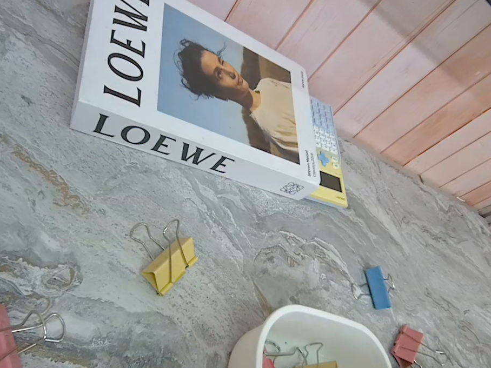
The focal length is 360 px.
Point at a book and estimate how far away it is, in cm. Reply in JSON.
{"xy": [190, 92], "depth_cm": 35.9}
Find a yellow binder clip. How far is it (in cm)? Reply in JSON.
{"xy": [168, 266], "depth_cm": 31.1}
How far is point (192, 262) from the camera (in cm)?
33.5
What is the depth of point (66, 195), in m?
0.301
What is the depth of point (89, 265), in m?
0.291
